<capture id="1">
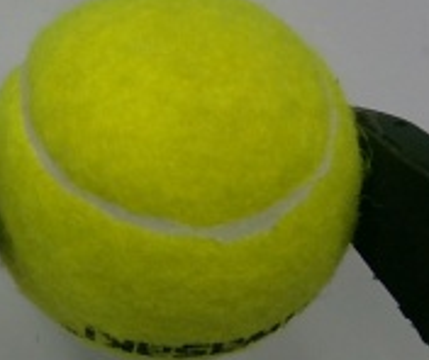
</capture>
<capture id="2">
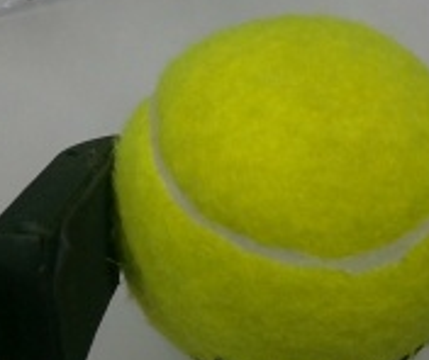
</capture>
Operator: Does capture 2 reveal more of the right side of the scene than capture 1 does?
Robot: no
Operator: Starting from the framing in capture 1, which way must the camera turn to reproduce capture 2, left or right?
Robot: left
